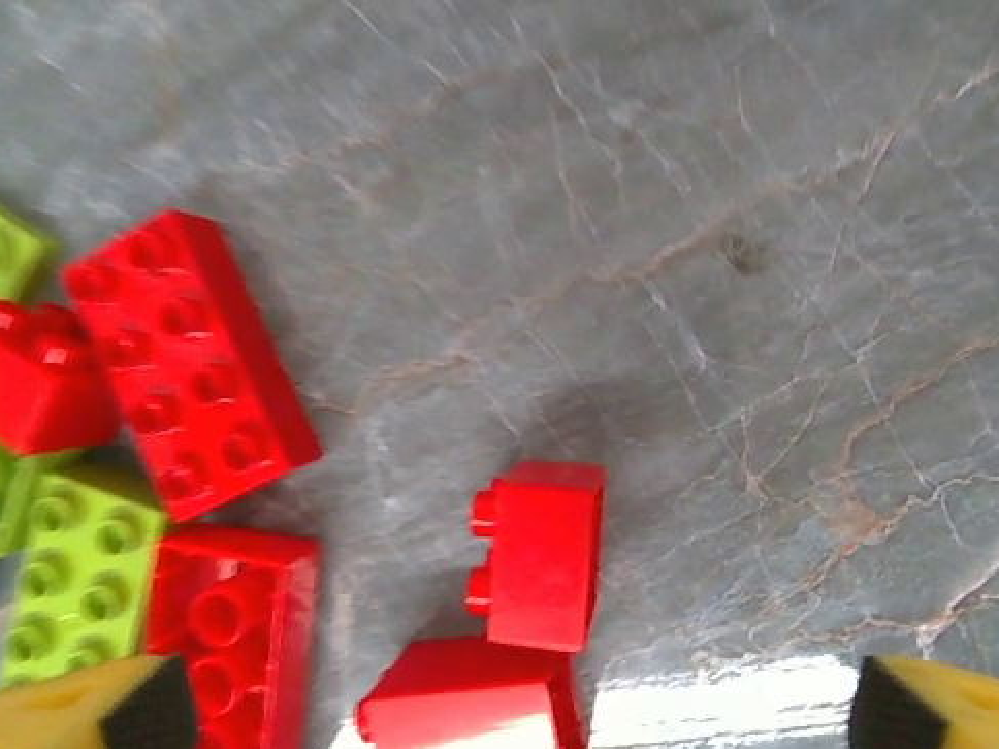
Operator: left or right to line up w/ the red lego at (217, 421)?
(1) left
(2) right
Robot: 1
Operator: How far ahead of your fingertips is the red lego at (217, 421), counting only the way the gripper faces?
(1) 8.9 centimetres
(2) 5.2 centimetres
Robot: 1
